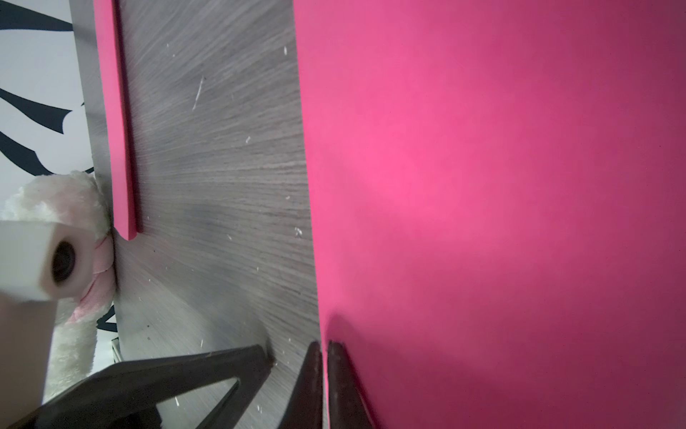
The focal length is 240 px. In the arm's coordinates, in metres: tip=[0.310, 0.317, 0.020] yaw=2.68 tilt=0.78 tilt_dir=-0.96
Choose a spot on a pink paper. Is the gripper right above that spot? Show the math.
Pink paper: pixel (494, 121)
Going straight down, the gripper lands at: (333, 353)
Gap right in the image: about 0.048 m
Gap up in the image: about 0.075 m
Image right, in the arm's axes = (cos(yaw), sin(yaw)) = (cos(2.68), sin(2.68)) = (-0.895, 0.445)
Image up, in the arm's axes = (-sin(yaw), cos(yaw)) = (-0.445, -0.895)
Move = gap right * image right + gap up * image up = 0.048 * (-0.895, 0.445) + 0.075 * (-0.445, -0.895) = (-0.076, -0.046) m
Goal = tip + move = (0.310, 0.317) + (-0.076, -0.046) = (0.234, 0.271) m
Length of the move = sqrt((-0.076)^2 + (-0.046)^2) = 0.089 m
Lined up (within 0.02 m)? 0.089 >= 0.02, so no
